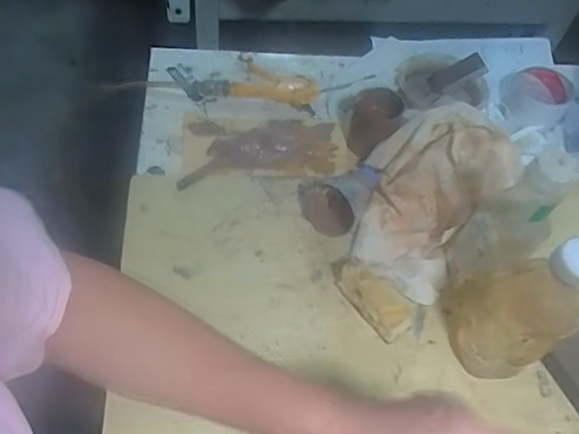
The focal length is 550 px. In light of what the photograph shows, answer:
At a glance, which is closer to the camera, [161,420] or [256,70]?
[161,420]

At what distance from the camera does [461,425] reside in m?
0.32

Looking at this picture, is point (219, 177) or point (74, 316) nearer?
point (74, 316)

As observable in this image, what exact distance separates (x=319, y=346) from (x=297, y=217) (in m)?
0.16

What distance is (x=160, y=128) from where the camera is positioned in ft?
2.45

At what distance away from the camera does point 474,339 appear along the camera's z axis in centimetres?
53.5

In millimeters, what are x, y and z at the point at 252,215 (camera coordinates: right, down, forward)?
(-45, -2, 665)

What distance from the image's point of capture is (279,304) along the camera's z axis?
61.0cm

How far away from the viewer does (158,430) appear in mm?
508

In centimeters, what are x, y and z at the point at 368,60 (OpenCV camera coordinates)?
(12.1, -24.0, 85.2)

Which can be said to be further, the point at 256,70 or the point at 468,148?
the point at 256,70

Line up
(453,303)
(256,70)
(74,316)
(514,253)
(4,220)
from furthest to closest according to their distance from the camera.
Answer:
(256,70)
(453,303)
(514,253)
(74,316)
(4,220)

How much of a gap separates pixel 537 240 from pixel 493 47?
48.0 centimetres

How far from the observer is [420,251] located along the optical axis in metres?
0.63

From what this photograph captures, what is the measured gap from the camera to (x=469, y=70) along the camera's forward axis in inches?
31.64

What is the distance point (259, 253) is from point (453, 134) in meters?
0.27

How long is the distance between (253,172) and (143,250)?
0.18 m

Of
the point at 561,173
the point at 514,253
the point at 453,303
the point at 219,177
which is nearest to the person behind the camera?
the point at 561,173

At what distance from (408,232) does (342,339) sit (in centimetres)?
15.6

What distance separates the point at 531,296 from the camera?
0.48 m

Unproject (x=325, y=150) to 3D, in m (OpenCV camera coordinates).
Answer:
(0.049, -0.089, 0.752)

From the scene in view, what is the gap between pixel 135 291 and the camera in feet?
1.23

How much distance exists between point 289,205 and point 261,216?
0.123ft
